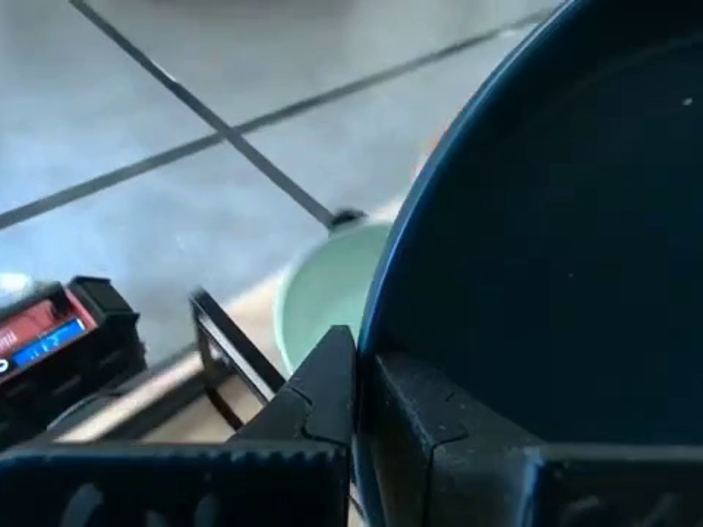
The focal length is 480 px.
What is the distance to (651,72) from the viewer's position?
11.5 centimetres

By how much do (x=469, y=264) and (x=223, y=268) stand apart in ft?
5.351

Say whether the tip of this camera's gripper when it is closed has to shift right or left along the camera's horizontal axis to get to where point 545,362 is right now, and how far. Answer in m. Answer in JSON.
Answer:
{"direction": "right", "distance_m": 0.050}

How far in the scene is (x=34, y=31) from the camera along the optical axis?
2.496m

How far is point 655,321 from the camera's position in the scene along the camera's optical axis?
13.7cm

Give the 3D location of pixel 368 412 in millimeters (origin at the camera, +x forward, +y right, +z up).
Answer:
(91, 3, -29)

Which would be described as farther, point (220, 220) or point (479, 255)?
point (220, 220)

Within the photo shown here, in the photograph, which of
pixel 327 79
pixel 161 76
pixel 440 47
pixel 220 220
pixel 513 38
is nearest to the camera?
pixel 220 220

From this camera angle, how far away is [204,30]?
283.3 cm

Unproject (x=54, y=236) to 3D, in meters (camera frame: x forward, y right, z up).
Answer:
(1.624, -1.065, 0.097)

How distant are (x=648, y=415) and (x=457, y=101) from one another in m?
2.886

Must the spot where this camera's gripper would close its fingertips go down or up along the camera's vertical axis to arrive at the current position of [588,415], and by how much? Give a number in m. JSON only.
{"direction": "down", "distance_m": 0.023}

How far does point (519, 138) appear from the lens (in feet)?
0.368

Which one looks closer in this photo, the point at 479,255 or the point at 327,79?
the point at 479,255

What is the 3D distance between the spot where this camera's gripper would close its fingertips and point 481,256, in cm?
3.7

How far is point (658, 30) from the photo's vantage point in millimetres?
111

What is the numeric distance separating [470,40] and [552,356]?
3.741 m

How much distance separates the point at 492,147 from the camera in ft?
0.363

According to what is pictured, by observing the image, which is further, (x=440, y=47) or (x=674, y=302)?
(x=440, y=47)

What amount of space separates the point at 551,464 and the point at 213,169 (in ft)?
6.938

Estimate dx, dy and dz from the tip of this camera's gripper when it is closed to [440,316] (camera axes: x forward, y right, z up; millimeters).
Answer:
(6, 19, 7)

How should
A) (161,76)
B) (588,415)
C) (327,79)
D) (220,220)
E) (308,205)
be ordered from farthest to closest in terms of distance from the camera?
(327,79), (161,76), (308,205), (220,220), (588,415)

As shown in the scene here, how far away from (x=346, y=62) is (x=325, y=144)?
866 millimetres

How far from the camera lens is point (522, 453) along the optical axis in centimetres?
4.2

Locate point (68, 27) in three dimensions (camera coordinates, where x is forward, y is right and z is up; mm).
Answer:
(2582, -1616, 1350)

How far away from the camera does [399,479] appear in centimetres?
7.4

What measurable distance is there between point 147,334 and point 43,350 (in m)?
0.530
